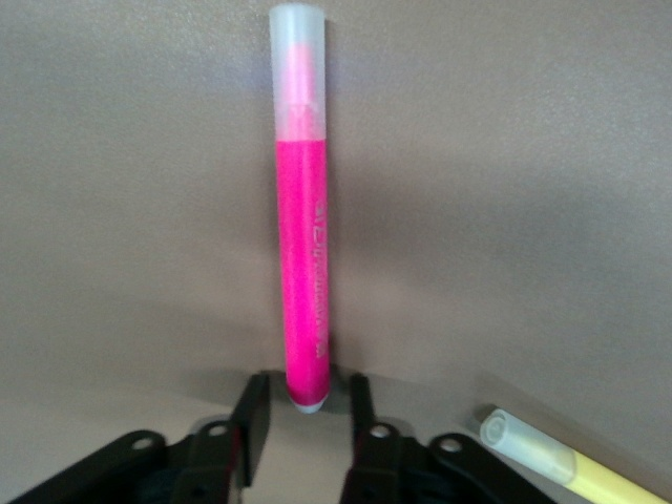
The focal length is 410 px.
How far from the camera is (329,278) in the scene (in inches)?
5.69

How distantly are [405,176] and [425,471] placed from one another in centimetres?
8.7

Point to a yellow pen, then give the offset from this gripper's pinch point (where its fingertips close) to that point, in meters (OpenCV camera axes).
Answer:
[567, 466], offset (0.101, 0.024, -0.005)

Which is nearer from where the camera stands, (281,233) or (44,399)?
(281,233)

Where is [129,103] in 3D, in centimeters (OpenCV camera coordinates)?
(-6.6, -4.7, 12.7)

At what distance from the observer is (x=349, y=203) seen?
13.5cm

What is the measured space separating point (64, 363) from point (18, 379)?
0.02 metres

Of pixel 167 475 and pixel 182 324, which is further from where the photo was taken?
pixel 182 324

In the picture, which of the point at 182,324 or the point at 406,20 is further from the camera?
the point at 182,324

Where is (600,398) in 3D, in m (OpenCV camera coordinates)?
(0.103, 0.057, 0.158)

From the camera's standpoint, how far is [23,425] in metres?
0.17

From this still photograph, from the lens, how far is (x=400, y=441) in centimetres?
11.6

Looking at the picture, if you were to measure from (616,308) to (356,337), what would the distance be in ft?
0.31

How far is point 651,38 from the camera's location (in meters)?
0.12

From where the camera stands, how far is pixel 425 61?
121 millimetres

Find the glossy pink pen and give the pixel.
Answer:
[299, 261]

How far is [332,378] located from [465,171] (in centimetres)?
9.1

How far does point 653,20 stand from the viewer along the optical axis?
116 mm

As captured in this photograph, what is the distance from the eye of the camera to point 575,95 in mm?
122
